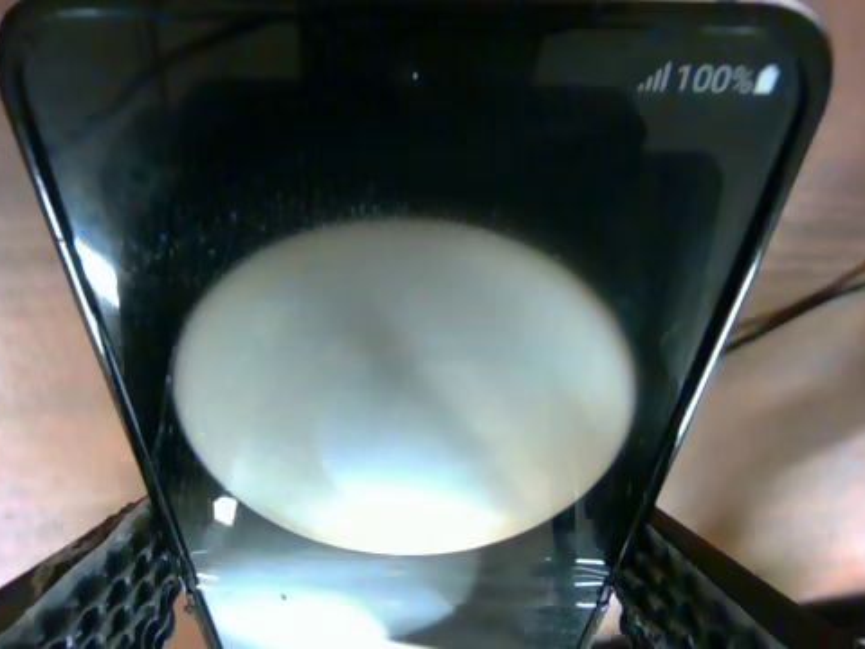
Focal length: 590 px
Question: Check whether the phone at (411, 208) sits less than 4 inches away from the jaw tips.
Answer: yes

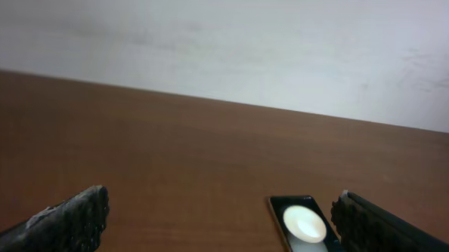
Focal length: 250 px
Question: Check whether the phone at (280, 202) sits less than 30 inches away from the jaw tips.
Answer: yes

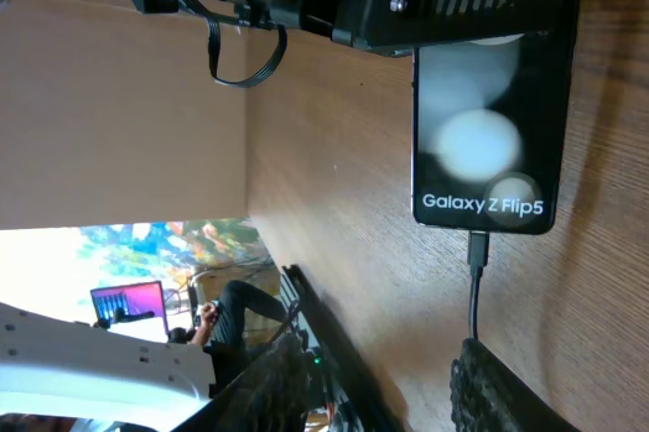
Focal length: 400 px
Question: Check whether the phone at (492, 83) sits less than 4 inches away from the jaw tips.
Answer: no

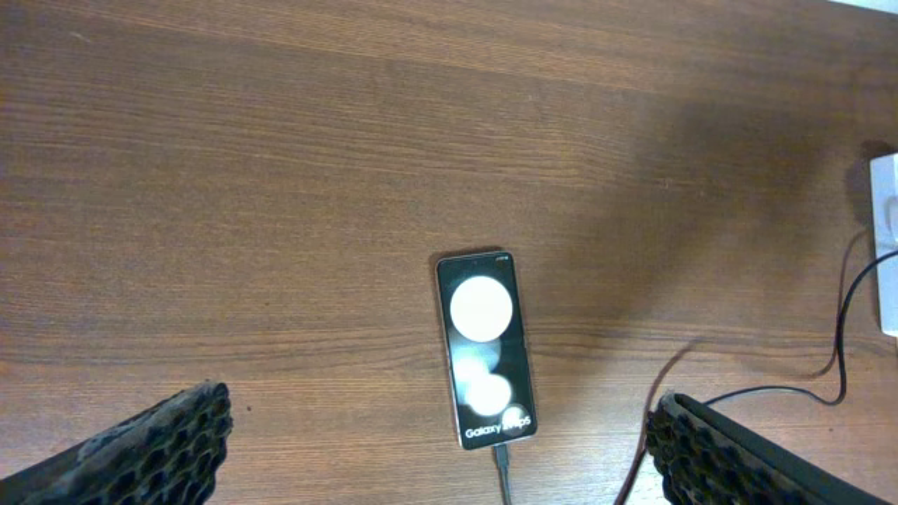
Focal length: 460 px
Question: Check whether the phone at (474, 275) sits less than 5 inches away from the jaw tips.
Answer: no

